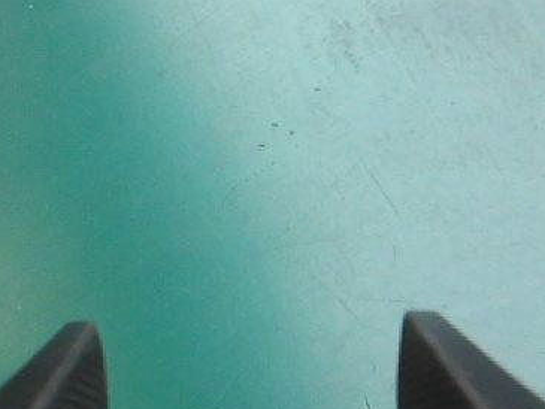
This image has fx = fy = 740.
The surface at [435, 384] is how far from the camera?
0.100 meters

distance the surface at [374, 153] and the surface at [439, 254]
0.061 meters

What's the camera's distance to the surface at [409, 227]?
0.343 meters

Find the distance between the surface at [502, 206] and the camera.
0.338 meters

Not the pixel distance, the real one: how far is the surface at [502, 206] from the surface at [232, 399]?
0.148 meters

